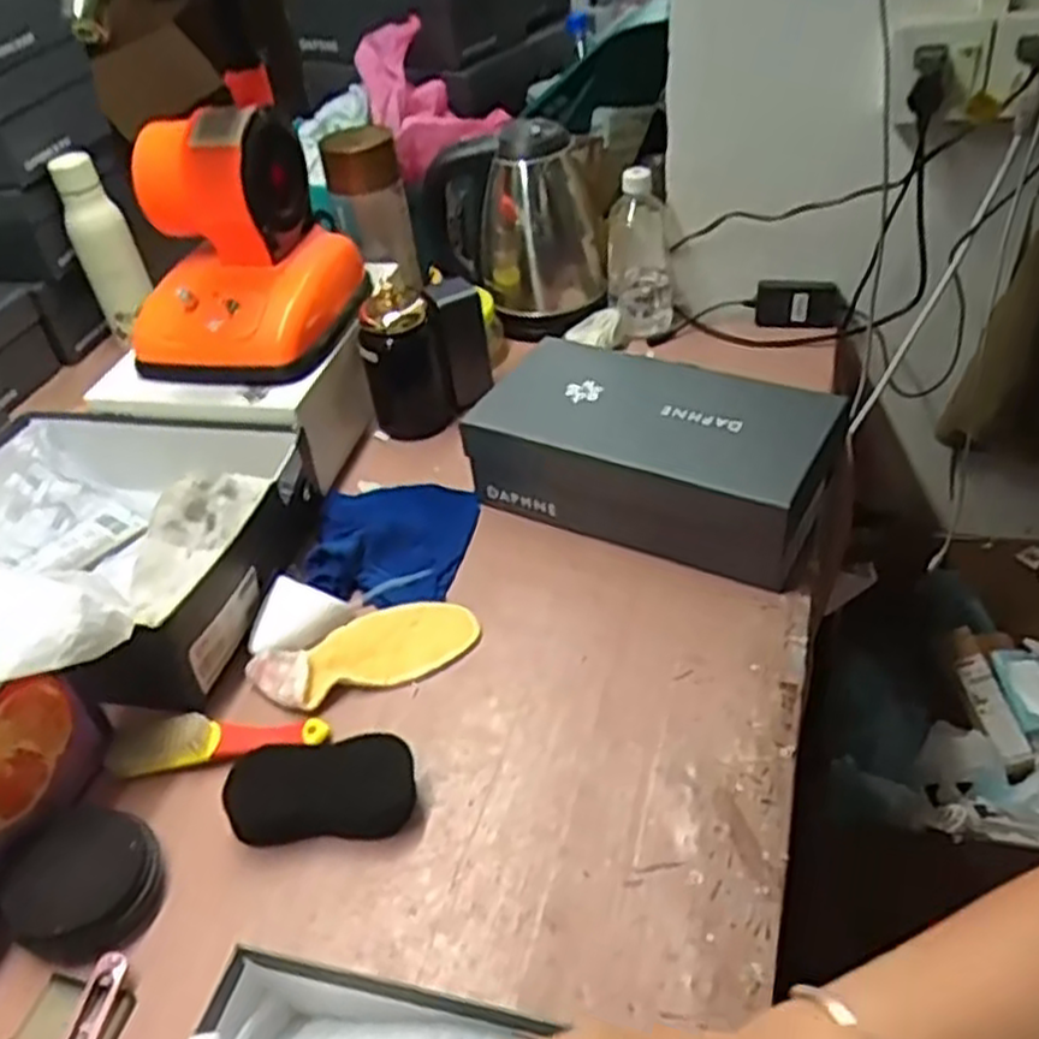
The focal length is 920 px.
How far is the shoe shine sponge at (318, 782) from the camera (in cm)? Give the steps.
Edges: (221, 800), (416, 782)
Actual size ≈ 13.4 cm
Size in pixels = √((416 − 221)² + (800 − 782)²) = 196 px
Depth = focal length × actual size ÷ size in pixels = 920 × 13.4 ÷ 196 = 62.9 cm
